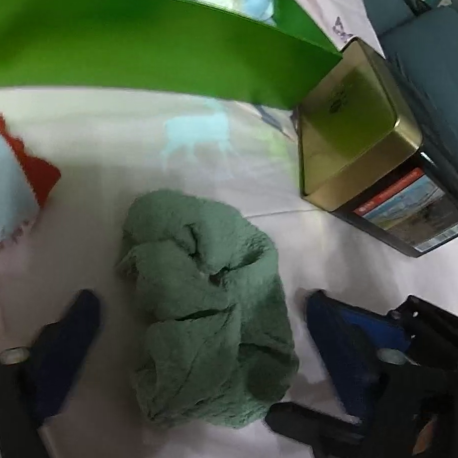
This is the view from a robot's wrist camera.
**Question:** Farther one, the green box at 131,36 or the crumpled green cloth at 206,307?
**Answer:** The green box

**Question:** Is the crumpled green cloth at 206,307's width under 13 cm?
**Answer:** Yes

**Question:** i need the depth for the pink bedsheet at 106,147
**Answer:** 0.15 m

